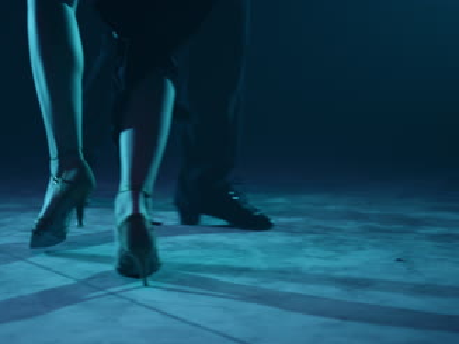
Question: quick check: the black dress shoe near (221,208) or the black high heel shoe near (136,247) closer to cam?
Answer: the black high heel shoe

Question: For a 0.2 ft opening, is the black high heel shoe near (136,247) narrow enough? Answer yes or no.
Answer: no

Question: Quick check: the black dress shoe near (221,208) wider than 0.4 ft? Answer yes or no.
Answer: no

